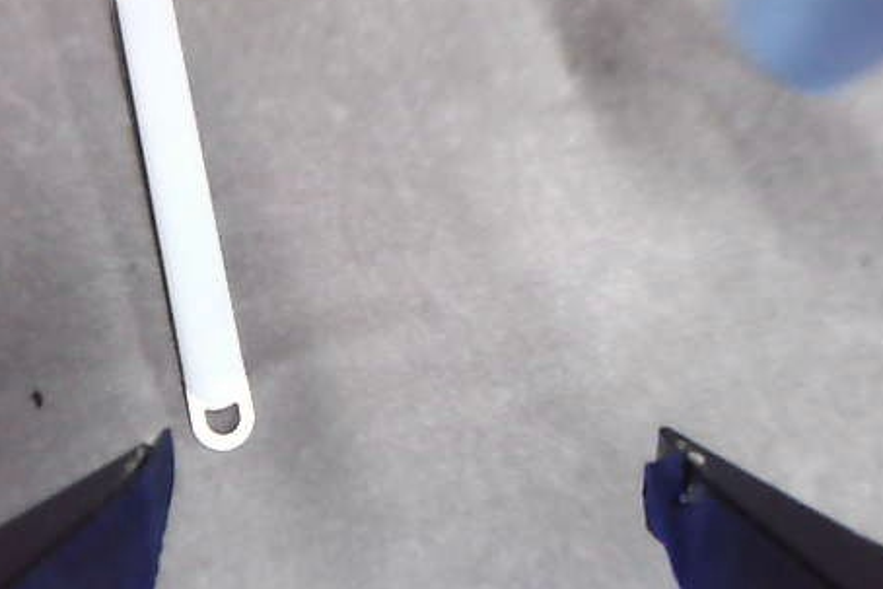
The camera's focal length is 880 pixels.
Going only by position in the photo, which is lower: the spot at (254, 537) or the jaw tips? The spot at (254, 537).
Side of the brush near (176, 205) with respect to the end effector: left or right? Left.
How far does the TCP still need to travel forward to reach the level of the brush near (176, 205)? Approximately 16.3cm.
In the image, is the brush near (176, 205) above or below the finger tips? Above.
